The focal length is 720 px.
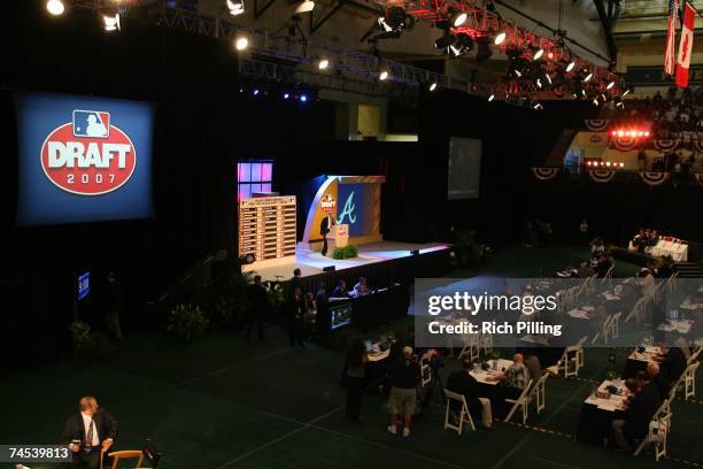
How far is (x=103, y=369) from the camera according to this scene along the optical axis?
35.1ft

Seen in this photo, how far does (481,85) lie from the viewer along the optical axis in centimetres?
2447

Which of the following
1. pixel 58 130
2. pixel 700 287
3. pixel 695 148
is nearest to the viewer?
pixel 58 130

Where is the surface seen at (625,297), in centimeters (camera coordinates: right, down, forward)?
(561, 128, 1481)

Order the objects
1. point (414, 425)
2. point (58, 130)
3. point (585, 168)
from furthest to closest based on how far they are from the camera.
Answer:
point (585, 168)
point (58, 130)
point (414, 425)

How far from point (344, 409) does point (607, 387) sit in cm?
336

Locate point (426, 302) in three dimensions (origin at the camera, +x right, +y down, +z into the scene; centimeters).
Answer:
(170, 155, 1638)

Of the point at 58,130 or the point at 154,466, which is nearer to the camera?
the point at 154,466

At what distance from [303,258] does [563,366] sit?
938 cm

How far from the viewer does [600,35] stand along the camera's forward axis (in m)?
31.9

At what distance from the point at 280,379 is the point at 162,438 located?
106 inches

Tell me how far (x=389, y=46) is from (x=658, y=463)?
1887cm

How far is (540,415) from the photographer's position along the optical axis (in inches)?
380

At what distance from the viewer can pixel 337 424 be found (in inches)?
355

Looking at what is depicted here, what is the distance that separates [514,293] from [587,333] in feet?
8.33

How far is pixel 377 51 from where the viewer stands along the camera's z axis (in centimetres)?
1875

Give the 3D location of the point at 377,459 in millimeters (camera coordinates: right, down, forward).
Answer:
(287, 2495, 8039)

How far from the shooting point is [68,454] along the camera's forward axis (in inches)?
260

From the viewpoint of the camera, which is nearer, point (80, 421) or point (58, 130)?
point (80, 421)

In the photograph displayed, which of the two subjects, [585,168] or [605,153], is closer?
[585,168]

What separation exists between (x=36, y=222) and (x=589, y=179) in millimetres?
23050

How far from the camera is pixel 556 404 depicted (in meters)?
10.1

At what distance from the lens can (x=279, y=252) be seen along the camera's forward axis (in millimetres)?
19172
